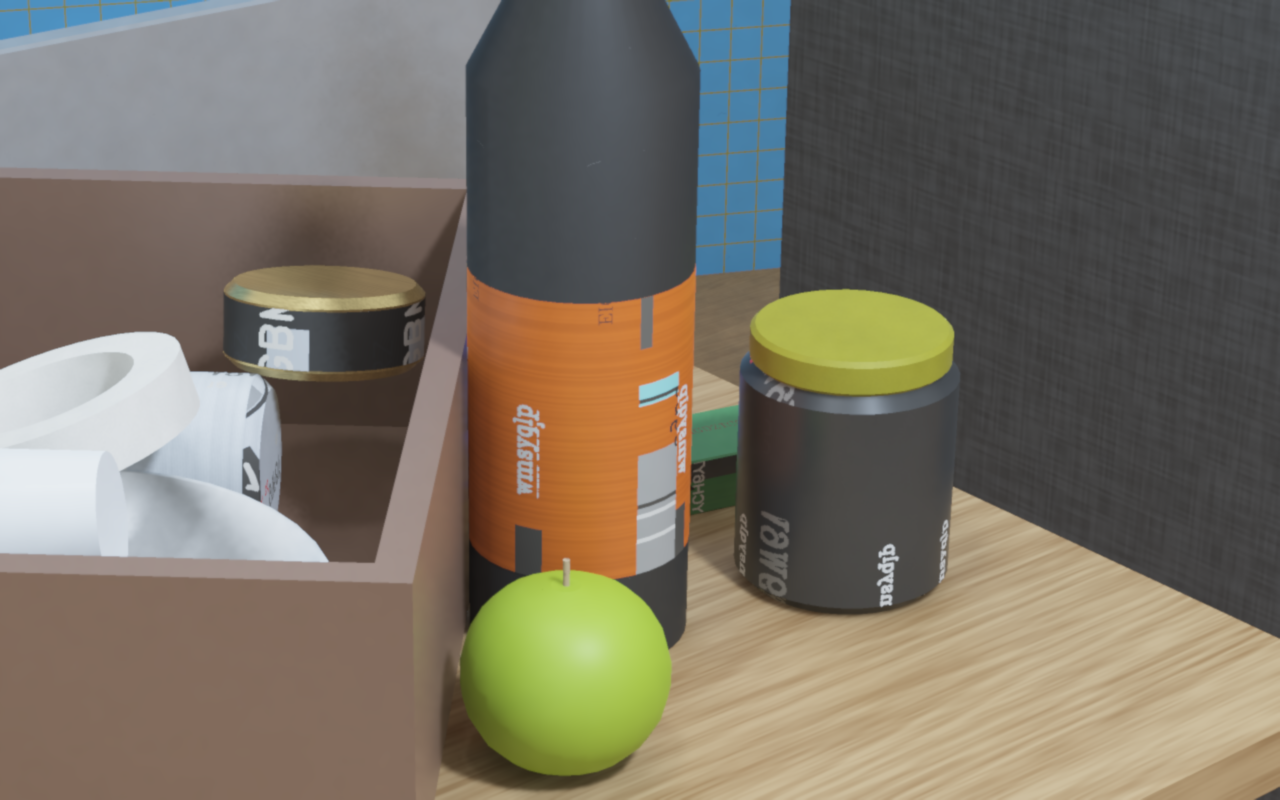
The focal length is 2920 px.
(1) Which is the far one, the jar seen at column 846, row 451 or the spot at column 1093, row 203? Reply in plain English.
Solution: The spot at column 1093, row 203 is the farther one.
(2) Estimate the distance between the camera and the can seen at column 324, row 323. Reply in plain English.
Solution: It's 1.2 m away.
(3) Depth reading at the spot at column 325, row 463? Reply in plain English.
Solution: Depth: 1.3 m.
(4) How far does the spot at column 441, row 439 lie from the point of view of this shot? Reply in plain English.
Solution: Around 1.1 m.
